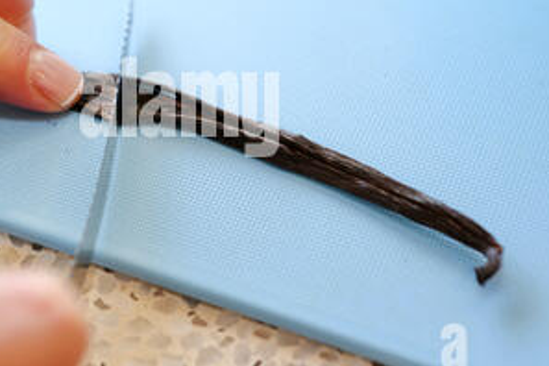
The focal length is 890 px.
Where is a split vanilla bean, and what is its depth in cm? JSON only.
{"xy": [281, 156], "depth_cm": 18.8}
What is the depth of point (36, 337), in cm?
12.8
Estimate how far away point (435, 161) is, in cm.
19.0
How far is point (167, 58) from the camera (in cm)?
20.5
